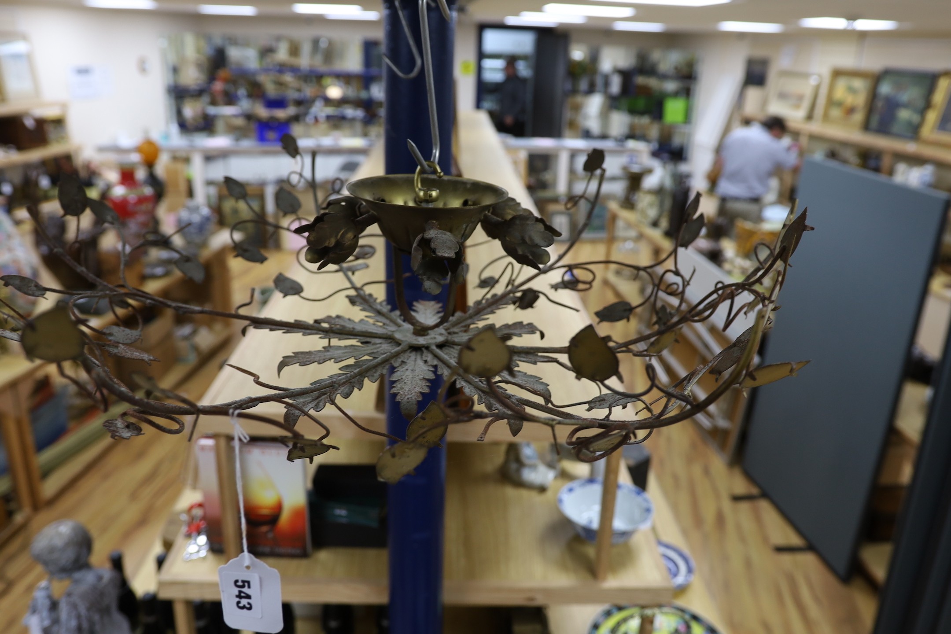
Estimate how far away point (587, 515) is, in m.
1.859
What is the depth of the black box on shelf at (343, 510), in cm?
156.5
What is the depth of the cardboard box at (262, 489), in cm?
149.5
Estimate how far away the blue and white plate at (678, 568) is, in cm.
222.1
